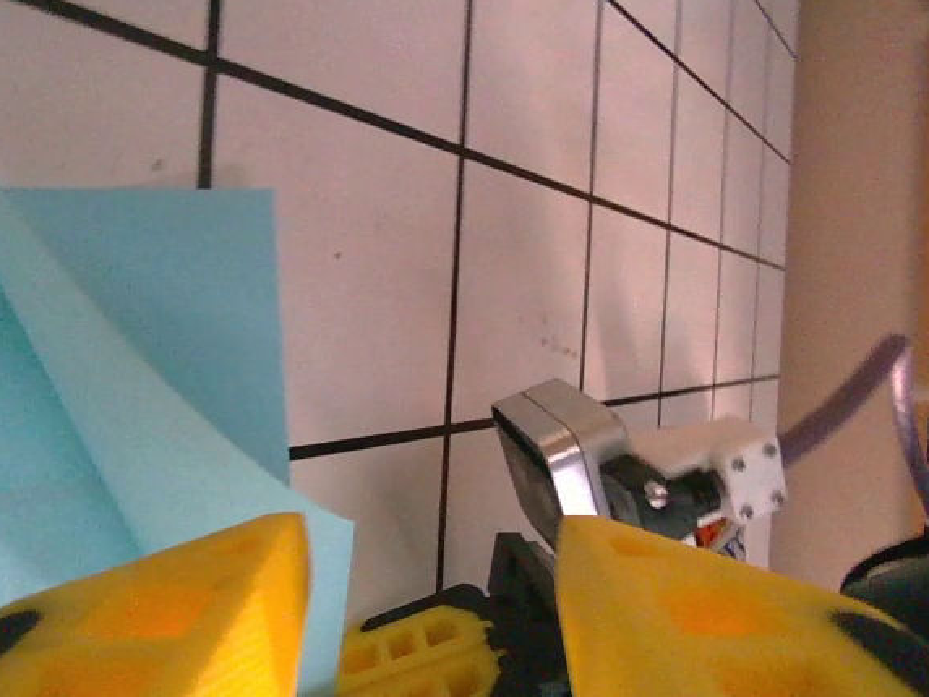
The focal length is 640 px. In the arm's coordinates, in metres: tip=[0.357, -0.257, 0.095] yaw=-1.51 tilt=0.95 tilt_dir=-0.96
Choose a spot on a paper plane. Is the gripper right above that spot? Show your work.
Paper plane: pixel (85, 389)
Spot straight below the gripper: (149, 453)
Gap right in the image: about -0.015 m
Gap up in the image: about 0.016 m
Image right, in the arm's axes = (cos(yaw), sin(yaw)) = (cos(-1.51), sin(-1.51)) = (0.061, -0.998)
Image up, in the arm's axes = (-sin(yaw), cos(yaw)) = (0.998, 0.061)
Move = gap right * image right + gap up * image up = -0.015 * (0.061, -0.998) + 0.016 * (0.998, 0.061) = (0.015, 0.016) m
New position = tip + move = (0.357, -0.257) + (0.015, 0.016) = (0.372, -0.241) m
Length of the move = sqrt(0.015^2 + 0.016^2) = 0.022 m
Lined up (within 0.02 m)? 0.022 >= 0.02, so no
